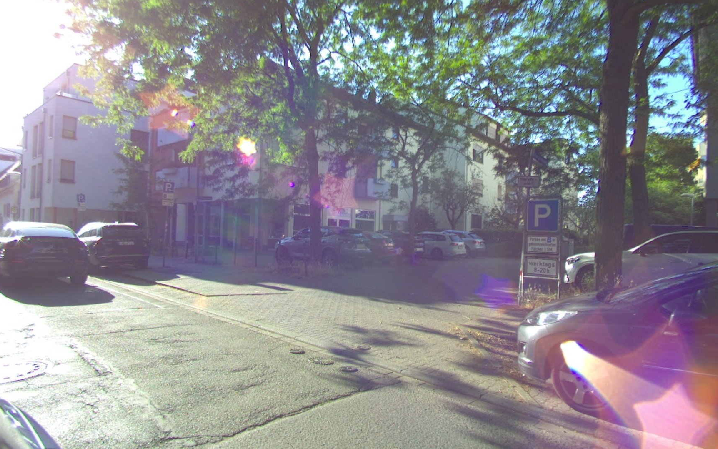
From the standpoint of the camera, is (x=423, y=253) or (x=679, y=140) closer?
(x=679, y=140)

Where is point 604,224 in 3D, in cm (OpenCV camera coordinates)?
(497, 0, 839)

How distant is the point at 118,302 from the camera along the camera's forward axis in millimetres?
9826

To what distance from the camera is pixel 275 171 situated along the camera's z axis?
1812 cm

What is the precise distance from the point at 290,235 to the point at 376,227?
312 inches

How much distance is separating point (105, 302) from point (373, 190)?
1928 centimetres

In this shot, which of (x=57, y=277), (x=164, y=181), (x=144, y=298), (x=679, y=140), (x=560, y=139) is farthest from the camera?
(x=164, y=181)

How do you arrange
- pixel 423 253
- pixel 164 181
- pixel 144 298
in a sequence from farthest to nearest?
pixel 164 181 > pixel 423 253 > pixel 144 298

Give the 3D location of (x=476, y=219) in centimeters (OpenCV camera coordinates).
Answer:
(986, -37, 3478)

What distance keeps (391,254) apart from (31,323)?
12869 millimetres

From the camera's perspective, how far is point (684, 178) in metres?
14.5

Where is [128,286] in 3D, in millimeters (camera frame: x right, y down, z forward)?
(-7143, 1866, 13002)

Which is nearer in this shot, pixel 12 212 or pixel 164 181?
pixel 164 181

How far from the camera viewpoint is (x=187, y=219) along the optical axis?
28431mm

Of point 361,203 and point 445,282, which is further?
point 361,203

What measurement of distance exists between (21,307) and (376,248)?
467 inches

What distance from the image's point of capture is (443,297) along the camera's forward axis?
1074 cm

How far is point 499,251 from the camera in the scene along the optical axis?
26.1m

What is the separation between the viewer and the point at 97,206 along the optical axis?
2977cm

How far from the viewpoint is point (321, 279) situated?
516 inches

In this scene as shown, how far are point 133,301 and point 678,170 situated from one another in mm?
17391

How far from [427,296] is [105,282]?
1065 cm

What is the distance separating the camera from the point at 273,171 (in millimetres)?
18037
